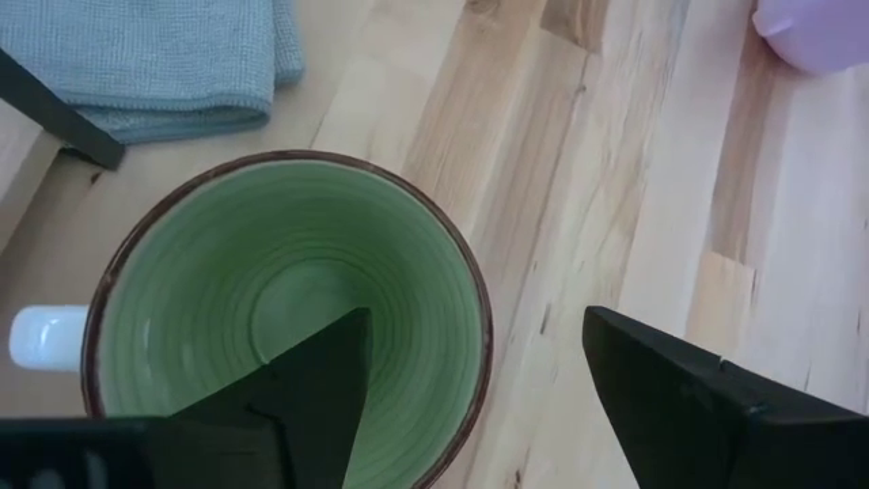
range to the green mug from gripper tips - 5.8 cm
